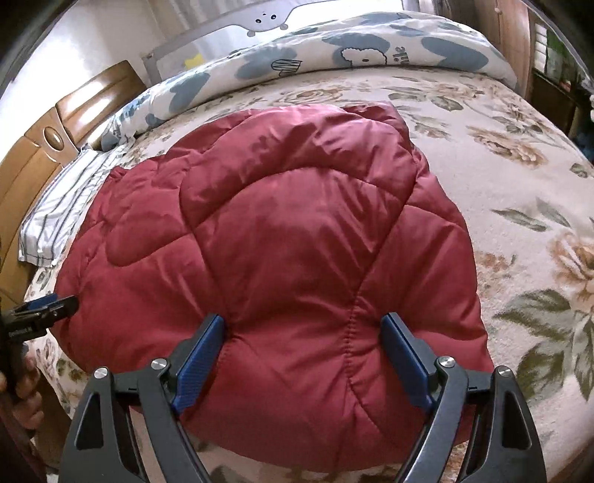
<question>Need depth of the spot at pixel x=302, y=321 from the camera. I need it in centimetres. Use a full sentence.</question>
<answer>The estimated depth of the spot at pixel x=302, y=321 from the camera is 9.8 cm.</answer>
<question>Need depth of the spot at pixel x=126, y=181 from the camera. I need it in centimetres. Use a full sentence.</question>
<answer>The estimated depth of the spot at pixel x=126, y=181 from the camera is 22.4 cm.</answer>
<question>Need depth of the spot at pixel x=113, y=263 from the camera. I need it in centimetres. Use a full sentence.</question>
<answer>The estimated depth of the spot at pixel x=113, y=263 from the camera is 13.1 cm.</answer>
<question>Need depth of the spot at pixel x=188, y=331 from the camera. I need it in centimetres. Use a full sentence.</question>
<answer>The estimated depth of the spot at pixel x=188, y=331 from the camera is 10.2 cm.</answer>
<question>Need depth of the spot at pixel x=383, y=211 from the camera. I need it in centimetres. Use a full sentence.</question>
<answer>The estimated depth of the spot at pixel x=383, y=211 from the camera is 12.1 cm.</answer>
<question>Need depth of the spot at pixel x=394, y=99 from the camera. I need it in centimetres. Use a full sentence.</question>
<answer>The estimated depth of the spot at pixel x=394, y=99 from the camera is 38.3 cm.</answer>
